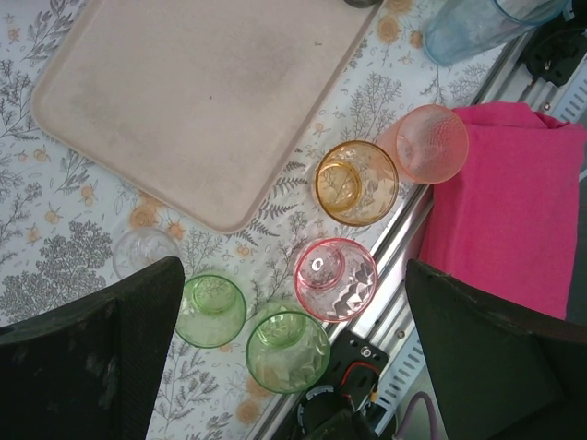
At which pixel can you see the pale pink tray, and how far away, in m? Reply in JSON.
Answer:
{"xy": [202, 100], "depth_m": 0.410}

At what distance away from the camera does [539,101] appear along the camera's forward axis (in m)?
0.470

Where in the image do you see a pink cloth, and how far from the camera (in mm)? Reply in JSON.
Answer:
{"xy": [515, 210], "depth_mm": 418}

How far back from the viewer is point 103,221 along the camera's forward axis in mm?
406

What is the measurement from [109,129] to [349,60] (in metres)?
0.287

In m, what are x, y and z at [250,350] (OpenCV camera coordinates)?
(-0.042, 0.128, 0.354)

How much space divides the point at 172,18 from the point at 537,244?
49.7cm

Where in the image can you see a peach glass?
(431, 143)

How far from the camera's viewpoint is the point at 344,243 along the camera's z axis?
0.382m

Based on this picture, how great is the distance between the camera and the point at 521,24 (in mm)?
321

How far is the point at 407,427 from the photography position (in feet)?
1.529

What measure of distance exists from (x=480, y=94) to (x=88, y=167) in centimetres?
48.3

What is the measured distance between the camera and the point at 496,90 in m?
0.462

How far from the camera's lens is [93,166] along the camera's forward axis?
40.1cm

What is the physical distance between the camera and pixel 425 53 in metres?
0.444

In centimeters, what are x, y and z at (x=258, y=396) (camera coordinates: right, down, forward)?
(-4.3, 21.8, 44.3)

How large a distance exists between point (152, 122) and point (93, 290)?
0.667 feet

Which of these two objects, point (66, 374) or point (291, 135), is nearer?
point (66, 374)

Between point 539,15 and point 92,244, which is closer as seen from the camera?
point 539,15

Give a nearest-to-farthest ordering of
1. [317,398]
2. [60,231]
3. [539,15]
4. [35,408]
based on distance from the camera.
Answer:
[35,408], [539,15], [60,231], [317,398]

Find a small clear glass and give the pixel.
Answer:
[144,252]
